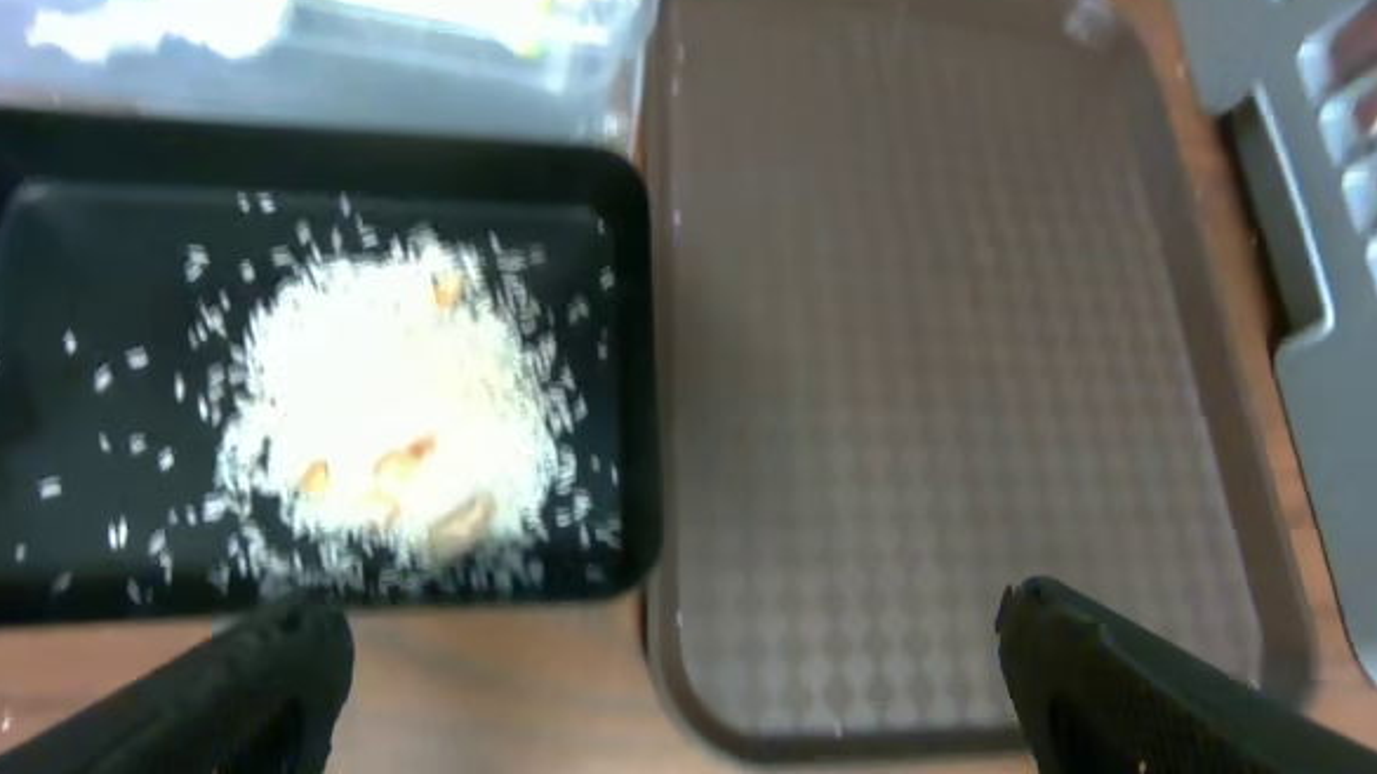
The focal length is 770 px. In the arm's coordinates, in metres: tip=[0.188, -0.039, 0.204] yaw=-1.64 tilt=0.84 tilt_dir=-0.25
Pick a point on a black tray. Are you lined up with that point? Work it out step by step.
Black tray: pixel (69, 201)
Where the gripper would land if lowered straight down: (553, 637)
Offset right in the image: about -0.211 m
Offset up in the image: about 0.165 m
Image right, in the arm's axes = (cos(yaw), sin(yaw)) = (cos(-1.64), sin(-1.64)) = (-0.069, -0.998)
Image up, in the arm's axes = (-sin(yaw), cos(yaw)) = (0.998, -0.069)
Move = offset right * image right + offset up * image up = -0.211 * (-0.069, -0.998) + 0.165 * (0.998, -0.069) = (0.179, 0.199) m
New position = tip + move = (0.188, -0.039) + (0.179, 0.199) = (0.367, 0.160) m
Distance to move = sqrt(0.179^2 + 0.199^2) = 0.268 m
Lined up (within 0.02 m)? 0.268 >= 0.02, so no
